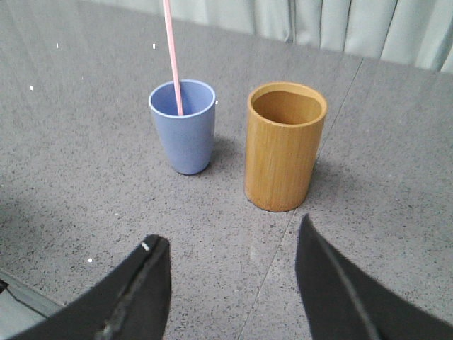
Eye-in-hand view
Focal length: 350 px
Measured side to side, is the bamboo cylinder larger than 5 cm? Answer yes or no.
yes
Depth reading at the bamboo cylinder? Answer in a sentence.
The estimated depth of the bamboo cylinder from the camera is 40.2 cm.
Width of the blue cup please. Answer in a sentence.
The physical width of the blue cup comes out to 6.9 cm.
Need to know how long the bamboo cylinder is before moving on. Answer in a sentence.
From one end to the other, the bamboo cylinder is roughly 14.9 cm.
